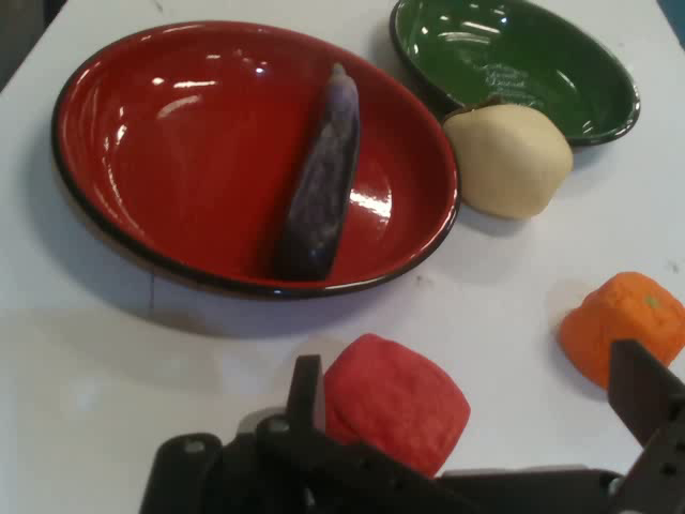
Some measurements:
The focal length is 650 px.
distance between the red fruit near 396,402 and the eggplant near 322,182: 15.6 cm
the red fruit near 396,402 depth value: 26.4 cm
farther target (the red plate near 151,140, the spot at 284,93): the spot at 284,93
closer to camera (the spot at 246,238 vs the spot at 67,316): the spot at 67,316
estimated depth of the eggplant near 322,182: 37.7 cm
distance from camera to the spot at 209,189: 39.9 cm
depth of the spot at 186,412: 30.5 cm
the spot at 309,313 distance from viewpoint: 35.9 cm
